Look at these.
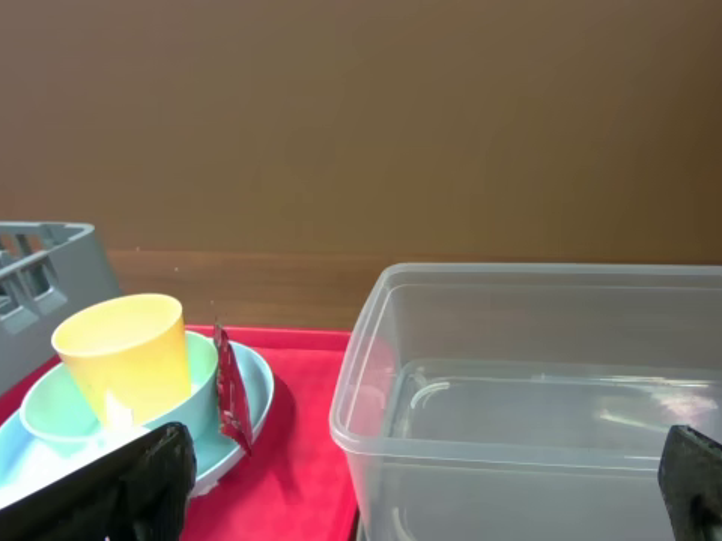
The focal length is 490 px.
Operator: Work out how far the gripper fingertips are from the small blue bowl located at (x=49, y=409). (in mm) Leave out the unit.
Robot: 333
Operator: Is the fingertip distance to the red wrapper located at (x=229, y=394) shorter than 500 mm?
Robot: Yes.
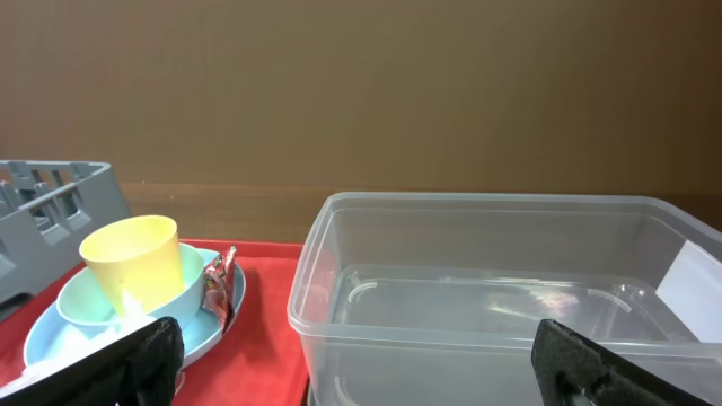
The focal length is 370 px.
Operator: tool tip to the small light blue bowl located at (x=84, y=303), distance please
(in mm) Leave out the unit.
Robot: 331
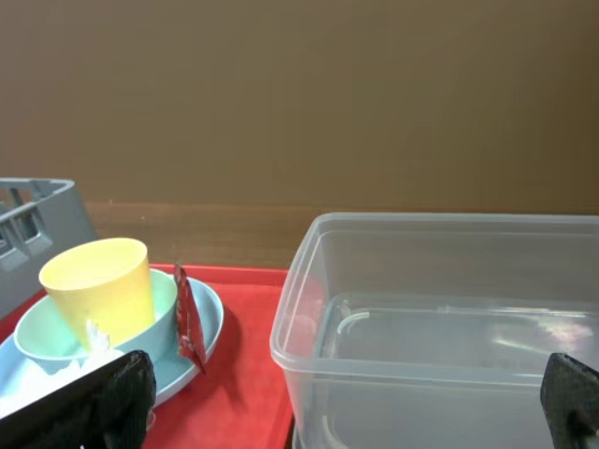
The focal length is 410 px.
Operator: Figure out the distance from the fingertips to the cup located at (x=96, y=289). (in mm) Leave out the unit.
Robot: 262
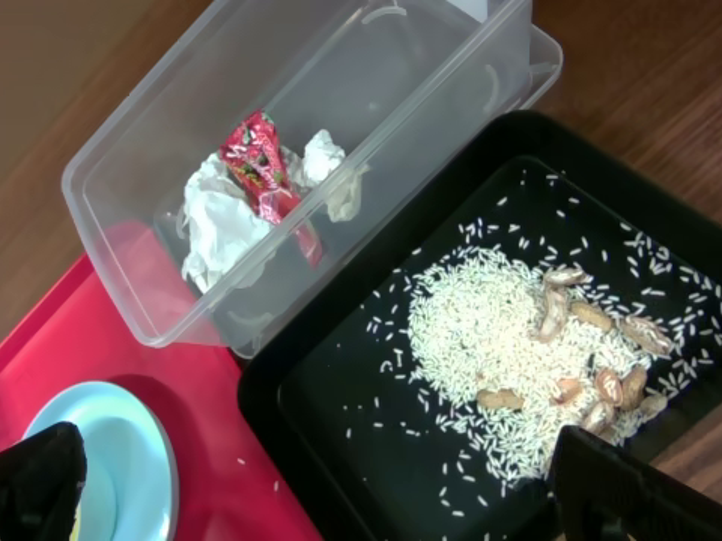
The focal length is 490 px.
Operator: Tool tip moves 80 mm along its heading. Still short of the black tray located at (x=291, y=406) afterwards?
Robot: Yes.
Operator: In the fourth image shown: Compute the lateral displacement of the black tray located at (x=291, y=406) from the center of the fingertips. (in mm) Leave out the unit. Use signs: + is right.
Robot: -20
